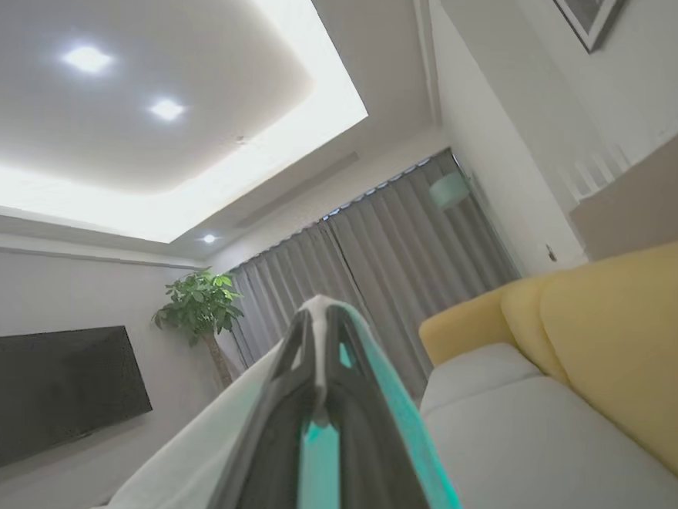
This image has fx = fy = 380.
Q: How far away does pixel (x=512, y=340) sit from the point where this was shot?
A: 2658 millimeters.
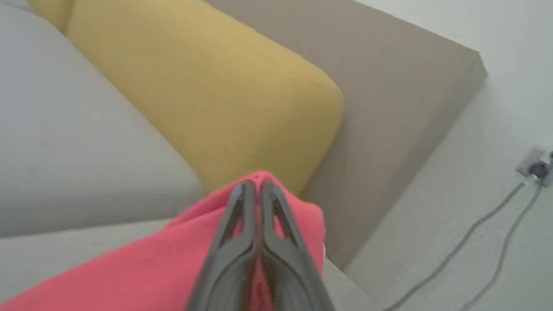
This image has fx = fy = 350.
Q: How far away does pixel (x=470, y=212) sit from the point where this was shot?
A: 1082 millimeters.
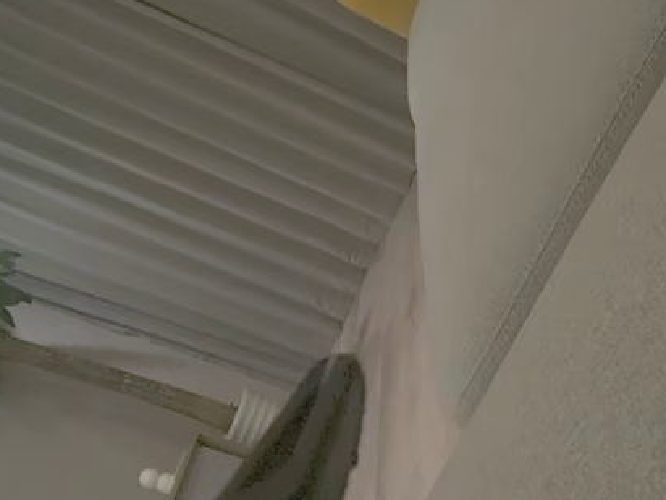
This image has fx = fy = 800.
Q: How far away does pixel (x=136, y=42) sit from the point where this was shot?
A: 3948 millimeters.
